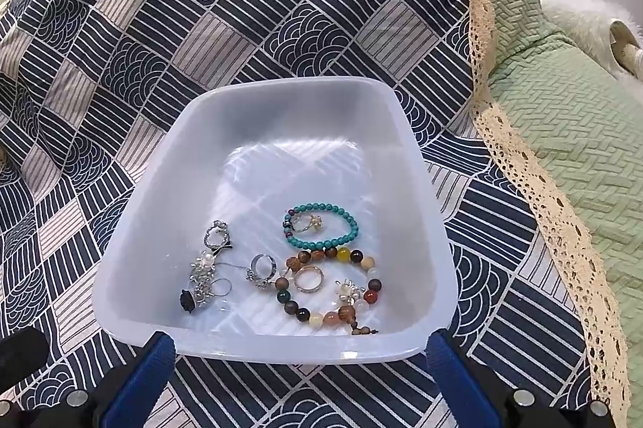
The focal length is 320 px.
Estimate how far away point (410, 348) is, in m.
0.13
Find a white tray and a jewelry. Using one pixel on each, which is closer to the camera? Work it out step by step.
White tray: pixel (247, 153), depth ≈ 34.1 cm
Jewelry: pixel (292, 213), depth ≈ 27.1 cm
Compare the depths: 27.1 < 34.1
Closer: jewelry
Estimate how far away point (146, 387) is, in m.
0.08
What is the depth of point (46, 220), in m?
0.33
